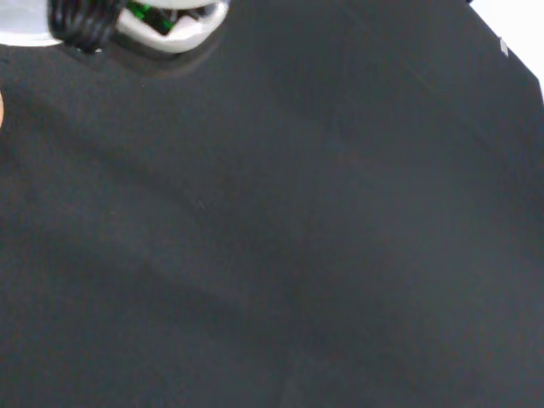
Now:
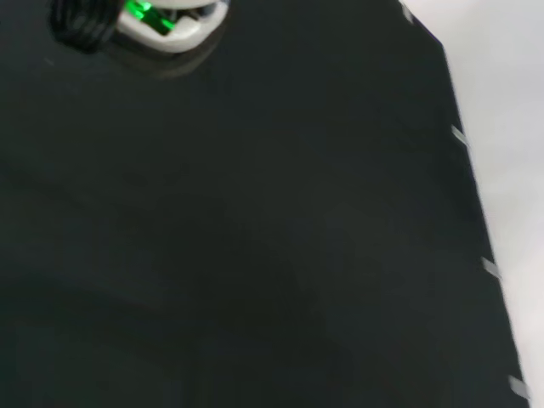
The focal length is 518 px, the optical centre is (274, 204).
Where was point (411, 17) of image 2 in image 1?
[507, 50]
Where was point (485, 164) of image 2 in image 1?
out of view
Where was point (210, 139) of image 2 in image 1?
[308, 156]
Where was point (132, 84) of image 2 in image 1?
[241, 98]
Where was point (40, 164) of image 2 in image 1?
[158, 167]
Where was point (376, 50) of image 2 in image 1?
[470, 79]
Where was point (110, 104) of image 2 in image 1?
[220, 115]
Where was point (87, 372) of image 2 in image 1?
[189, 369]
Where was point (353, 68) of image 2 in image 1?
[446, 95]
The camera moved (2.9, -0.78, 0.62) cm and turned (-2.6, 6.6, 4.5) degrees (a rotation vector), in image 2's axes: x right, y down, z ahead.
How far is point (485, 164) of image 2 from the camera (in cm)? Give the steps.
Match in image 1: out of view, so can't triangulate
Depth by eye ≈ 86.8 cm
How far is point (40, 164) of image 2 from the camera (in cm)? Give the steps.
Match in image 1: (158, 167)
Lens distortion: small
Without the rotation = (158, 167) rotated by (2.6, -6.6, -4.5) degrees = (89, 154)
Parallax in x = 89 - 40 = 49 px
Pixels from centre = 89 - 274 = -185 px
Depth = (focal length · move right - pixels from centre · move ahead) / parallax = (518 · 2.9 - (-185) · 0.62) / 49 = (1502.2 - (-114.7)) / 49 = 1616.9 / 49 = 33.0 cm
